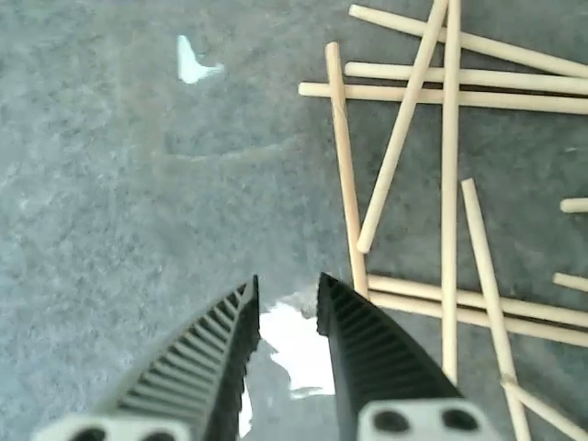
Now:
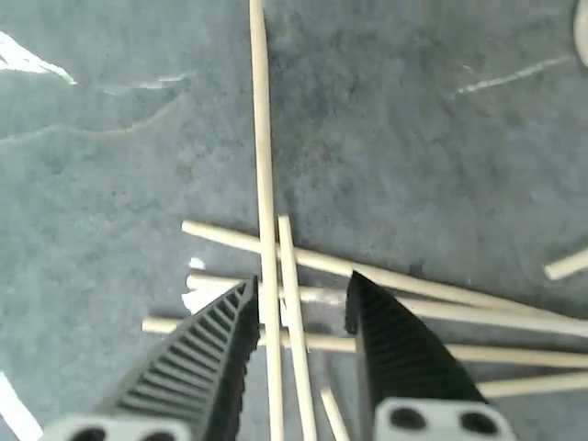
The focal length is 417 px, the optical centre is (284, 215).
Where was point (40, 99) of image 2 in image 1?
out of view
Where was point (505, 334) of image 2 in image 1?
out of view
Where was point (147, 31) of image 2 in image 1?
out of view
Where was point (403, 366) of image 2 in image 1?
on the gripper
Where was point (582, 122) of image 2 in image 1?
out of view
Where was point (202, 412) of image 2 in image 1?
on the gripper
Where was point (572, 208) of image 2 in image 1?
out of view
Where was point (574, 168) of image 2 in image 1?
out of view
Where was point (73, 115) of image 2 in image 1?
out of view
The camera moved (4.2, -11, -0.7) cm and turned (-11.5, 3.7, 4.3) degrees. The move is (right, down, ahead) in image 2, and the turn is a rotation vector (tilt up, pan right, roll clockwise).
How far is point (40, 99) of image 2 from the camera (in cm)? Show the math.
In image 1: out of view, so can't triangulate
Estimated depth ≈ 15.1 cm
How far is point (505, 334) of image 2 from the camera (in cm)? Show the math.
In image 1: out of view, so can't triangulate
Estimated depth ≈ 15.9 cm
